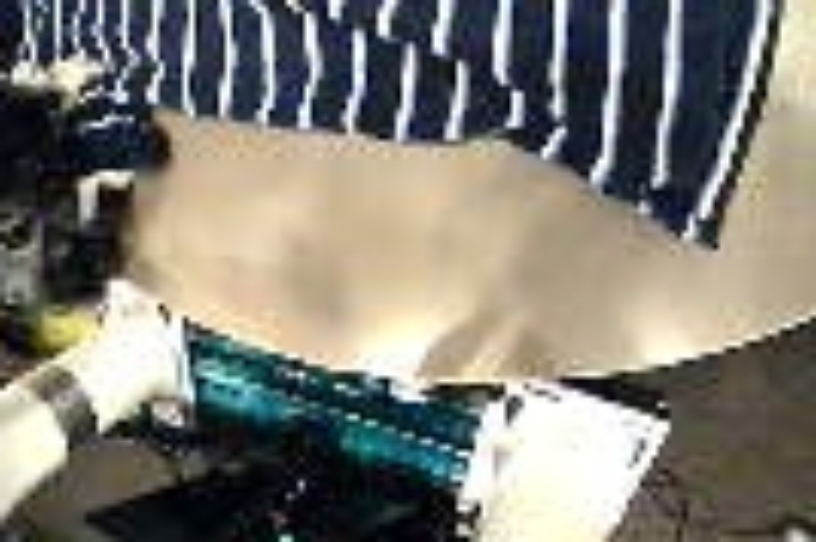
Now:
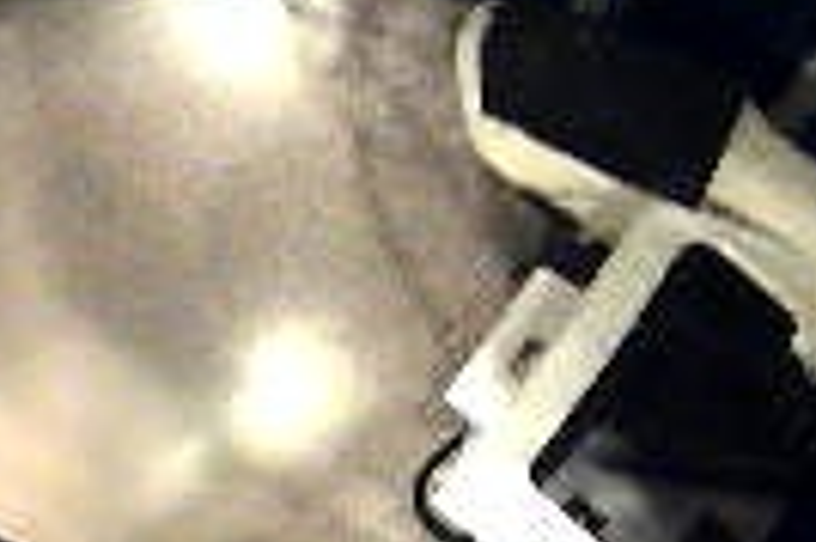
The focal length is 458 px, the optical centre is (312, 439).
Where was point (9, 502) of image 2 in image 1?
[302, 325]
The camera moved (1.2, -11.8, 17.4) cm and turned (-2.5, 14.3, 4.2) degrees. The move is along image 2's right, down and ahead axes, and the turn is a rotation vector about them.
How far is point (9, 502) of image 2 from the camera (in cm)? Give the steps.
Match in image 1: (302, 325)
Lens distortion: too large to triangulate
Depth by eye: about 14.6 cm
